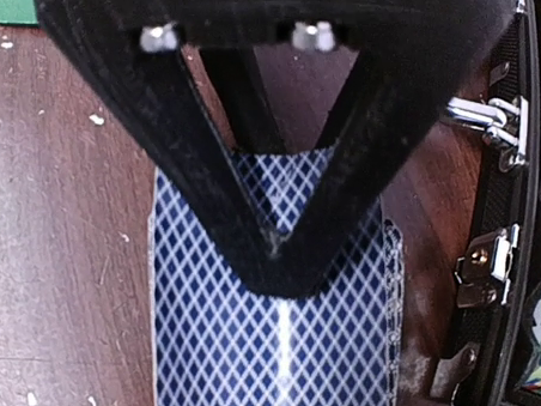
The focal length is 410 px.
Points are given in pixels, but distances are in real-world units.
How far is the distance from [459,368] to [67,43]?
0.130m

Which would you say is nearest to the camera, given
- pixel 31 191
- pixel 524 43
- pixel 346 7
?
pixel 346 7

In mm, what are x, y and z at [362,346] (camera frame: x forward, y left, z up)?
(83, -20, -31)

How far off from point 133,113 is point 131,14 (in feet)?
0.056

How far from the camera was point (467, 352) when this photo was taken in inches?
4.33

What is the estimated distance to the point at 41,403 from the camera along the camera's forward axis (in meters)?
0.092

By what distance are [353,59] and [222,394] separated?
13.0 centimetres

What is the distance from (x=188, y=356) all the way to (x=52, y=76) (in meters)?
0.102

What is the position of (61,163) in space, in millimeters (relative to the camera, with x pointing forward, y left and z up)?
(113, 64, 13)

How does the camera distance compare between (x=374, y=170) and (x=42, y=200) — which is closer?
(x=374, y=170)

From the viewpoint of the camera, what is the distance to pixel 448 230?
141mm

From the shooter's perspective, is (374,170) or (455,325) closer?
(374,170)

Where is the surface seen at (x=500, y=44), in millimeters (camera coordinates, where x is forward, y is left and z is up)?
(174, -116, 82)

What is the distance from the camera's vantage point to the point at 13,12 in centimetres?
12.1

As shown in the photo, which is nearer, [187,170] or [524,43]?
[187,170]

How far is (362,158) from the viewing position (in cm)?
6.2

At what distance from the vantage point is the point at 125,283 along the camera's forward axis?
0.108 m

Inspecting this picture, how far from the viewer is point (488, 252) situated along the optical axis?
0.364 ft

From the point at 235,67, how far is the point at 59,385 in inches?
3.91

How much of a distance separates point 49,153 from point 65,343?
0.187 ft

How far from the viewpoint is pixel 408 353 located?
123mm

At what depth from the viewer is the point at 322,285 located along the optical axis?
0.087m

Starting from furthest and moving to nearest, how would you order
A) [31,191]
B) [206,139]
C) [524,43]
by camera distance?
[524,43]
[31,191]
[206,139]
